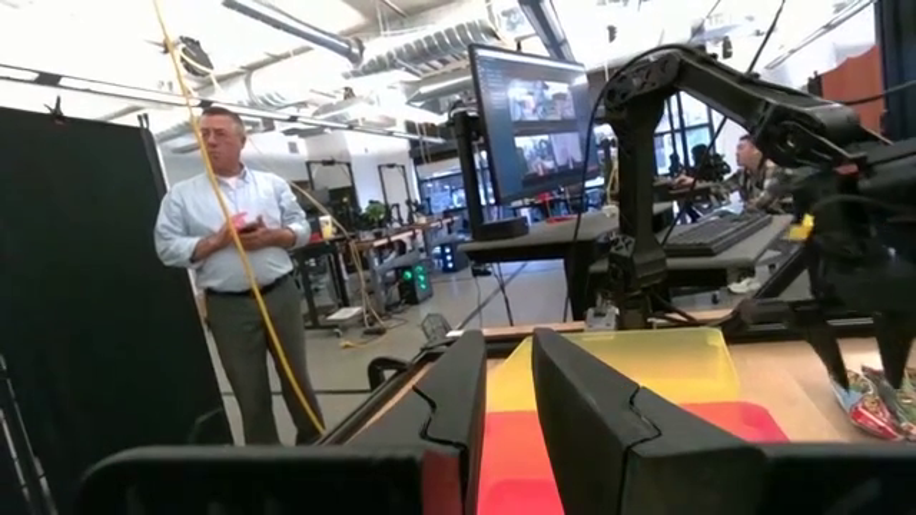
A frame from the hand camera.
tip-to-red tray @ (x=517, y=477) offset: right by 4.4 cm, down by 29.8 cm, forward by 25.8 cm
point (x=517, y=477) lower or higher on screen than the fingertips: lower
